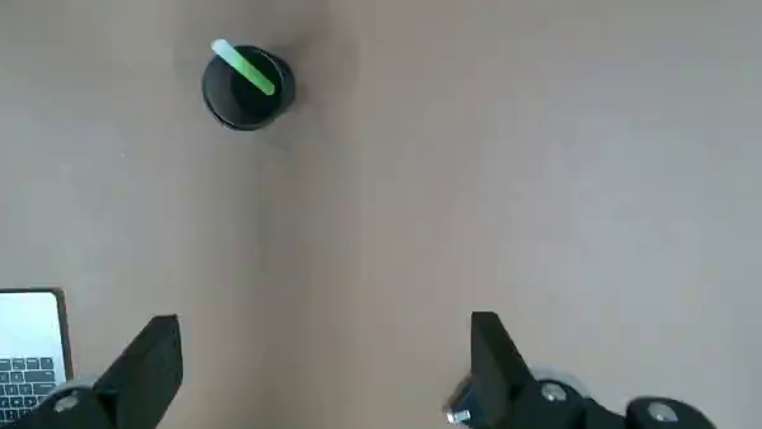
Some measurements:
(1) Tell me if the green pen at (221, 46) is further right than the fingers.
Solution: No.
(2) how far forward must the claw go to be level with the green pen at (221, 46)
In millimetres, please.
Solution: About 338 millimetres.
